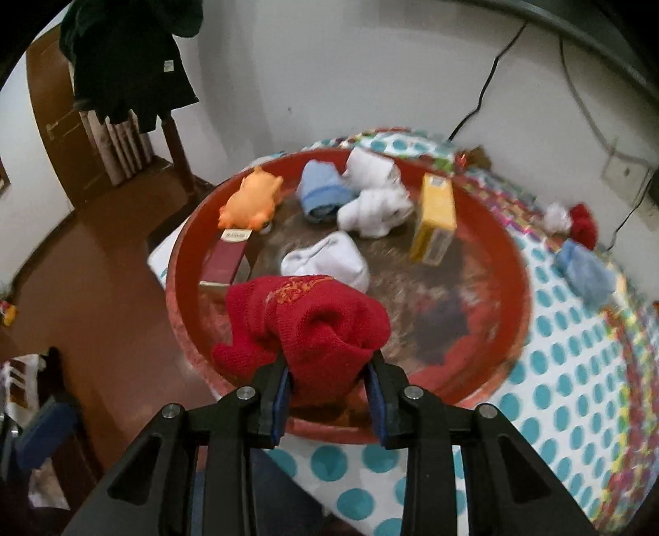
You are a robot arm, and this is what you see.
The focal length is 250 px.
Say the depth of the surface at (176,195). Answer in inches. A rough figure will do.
The camera is 59in from the surface at (176,195).
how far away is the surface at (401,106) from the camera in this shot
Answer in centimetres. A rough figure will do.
Around 41cm.
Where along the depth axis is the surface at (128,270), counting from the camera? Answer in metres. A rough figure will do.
1.13m.
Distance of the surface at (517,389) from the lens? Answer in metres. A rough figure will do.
Depth: 0.15m.
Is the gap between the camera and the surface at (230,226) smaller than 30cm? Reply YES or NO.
YES.
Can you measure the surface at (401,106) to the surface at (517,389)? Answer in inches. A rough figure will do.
20in
